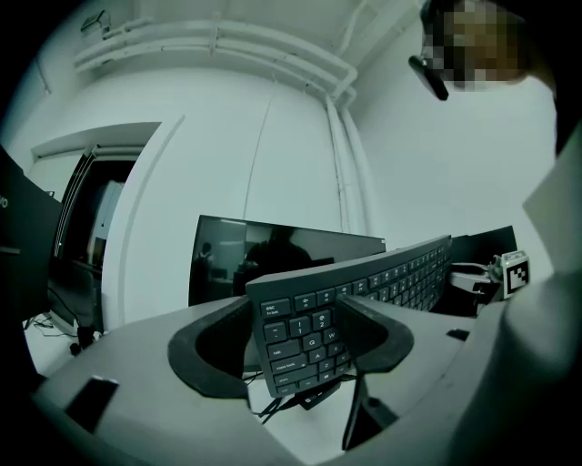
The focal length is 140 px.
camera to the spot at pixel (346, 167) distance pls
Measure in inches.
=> 31.0 in
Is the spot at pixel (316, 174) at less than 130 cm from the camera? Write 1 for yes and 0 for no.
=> 1
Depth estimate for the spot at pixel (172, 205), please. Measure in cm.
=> 44.0 cm
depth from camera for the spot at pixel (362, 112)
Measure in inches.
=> 48.8 in
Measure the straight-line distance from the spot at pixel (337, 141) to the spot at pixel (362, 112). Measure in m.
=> 1.008 m
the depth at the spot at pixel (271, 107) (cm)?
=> 80.0 cm
